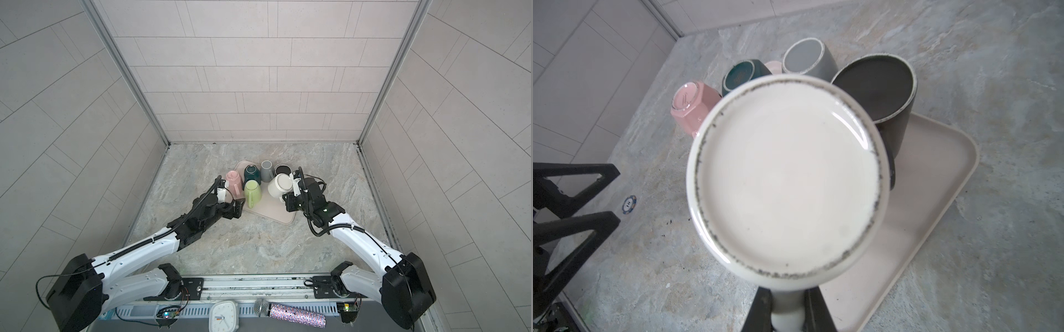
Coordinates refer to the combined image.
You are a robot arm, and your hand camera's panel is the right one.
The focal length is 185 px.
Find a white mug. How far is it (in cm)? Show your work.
Location: (785, 178)
Endpoints: (698, 132), (876, 231)
Apparent size = sqrt((876 - 698)^2 + (231 - 132)^2) = 204 px
Actual size: about 6.4 cm
Depth = focal length * actual size / apparent size = 185 * 6.4 / 204 = 5.8 cm
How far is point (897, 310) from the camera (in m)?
0.193
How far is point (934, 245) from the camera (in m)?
0.199
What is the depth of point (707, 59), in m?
0.508
